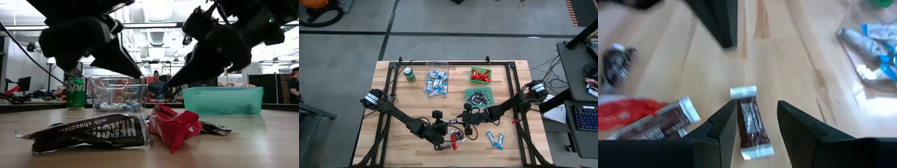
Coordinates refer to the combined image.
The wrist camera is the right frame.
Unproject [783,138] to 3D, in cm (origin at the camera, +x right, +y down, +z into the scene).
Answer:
(2.3, 3.5, 9.5)

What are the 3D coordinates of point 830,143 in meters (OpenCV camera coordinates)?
(0.031, 0.022, 0.055)

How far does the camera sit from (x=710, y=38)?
0.802 ft

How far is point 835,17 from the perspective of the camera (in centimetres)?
32.9

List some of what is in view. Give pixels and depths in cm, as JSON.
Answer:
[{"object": "black-and-silver bar", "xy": [750, 123], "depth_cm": 15.5}]

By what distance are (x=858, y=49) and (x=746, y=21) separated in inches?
8.06

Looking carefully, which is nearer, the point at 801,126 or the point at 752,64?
the point at 801,126

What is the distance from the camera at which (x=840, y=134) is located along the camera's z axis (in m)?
0.063

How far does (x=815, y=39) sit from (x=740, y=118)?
207 mm

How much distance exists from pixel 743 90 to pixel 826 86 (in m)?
0.118

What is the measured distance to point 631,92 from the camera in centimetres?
17.3

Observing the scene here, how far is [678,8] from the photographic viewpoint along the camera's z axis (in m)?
0.289

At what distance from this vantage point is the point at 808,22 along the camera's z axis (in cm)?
30.5

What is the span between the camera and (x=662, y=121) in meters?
0.149

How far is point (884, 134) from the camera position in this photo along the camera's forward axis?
0.174m

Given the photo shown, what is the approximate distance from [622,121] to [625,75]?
0.205 ft

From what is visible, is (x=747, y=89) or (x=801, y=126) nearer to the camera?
(x=801, y=126)

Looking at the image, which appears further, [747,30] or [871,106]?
[747,30]
